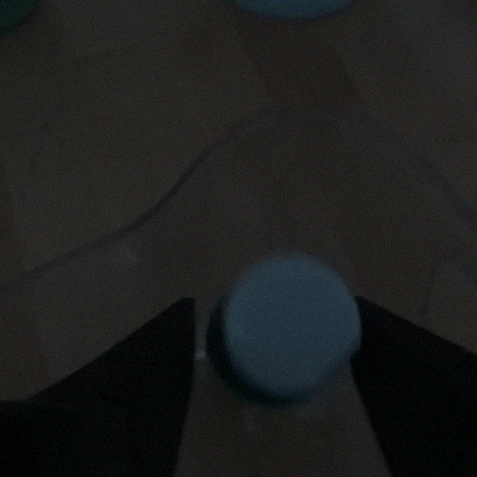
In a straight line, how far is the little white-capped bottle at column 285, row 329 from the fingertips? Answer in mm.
26 mm
